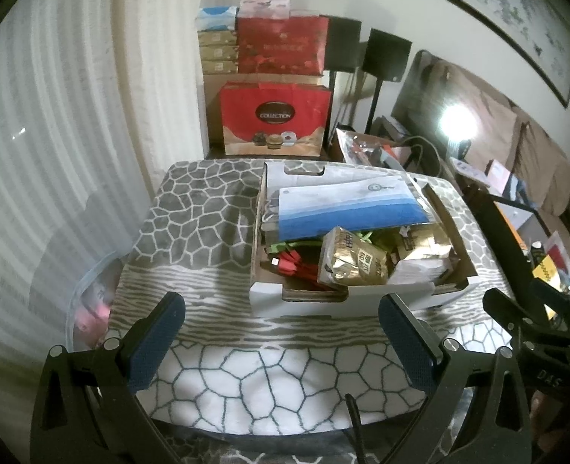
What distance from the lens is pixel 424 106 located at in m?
0.862

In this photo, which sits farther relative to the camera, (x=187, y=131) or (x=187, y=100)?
(x=187, y=131)

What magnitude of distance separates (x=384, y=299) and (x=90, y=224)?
52.0 centimetres

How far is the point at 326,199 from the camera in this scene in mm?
275

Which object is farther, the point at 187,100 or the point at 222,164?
the point at 187,100

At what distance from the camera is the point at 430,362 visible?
0.186 feet

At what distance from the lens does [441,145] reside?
64.0cm

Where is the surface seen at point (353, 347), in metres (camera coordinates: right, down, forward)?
(0.069, 0.116, 0.205)

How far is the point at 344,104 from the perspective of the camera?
3.434ft

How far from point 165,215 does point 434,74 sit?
1.223 m

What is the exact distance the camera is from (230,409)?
16.0 centimetres

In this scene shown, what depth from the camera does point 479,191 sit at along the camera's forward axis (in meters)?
0.480

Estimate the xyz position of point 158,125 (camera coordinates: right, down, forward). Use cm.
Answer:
(-23.7, -20.0, 35.5)

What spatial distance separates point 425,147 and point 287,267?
849 millimetres

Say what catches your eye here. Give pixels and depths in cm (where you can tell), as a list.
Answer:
- white cardboard box (343, 304): 19.1 cm
- white curtain (58, 155)
- white packet (420, 268): 22.6 cm
- gold foil packet (353, 263): 20.6 cm
- blue-and-white flat pack (351, 211): 25.1 cm
- grey-and-white stone-pattern cloth (197, 226): 29.7 cm

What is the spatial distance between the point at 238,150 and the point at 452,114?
0.925 metres

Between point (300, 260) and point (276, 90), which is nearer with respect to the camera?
point (300, 260)

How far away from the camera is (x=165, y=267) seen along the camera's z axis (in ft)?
0.829
